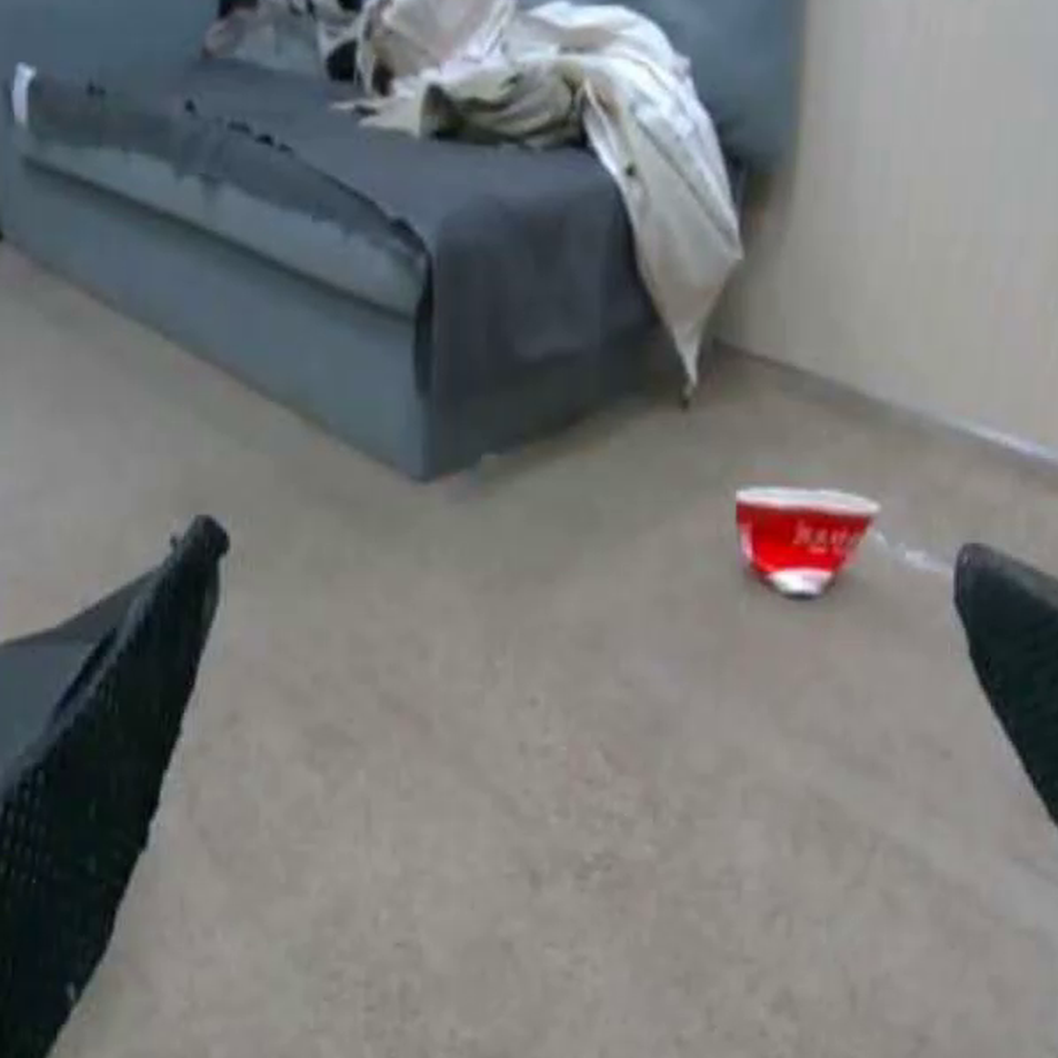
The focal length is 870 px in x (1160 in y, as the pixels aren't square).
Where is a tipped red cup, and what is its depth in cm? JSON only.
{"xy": [805, 535], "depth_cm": 94.8}
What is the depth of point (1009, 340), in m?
1.283
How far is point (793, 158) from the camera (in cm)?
142.2
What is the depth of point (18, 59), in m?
1.670
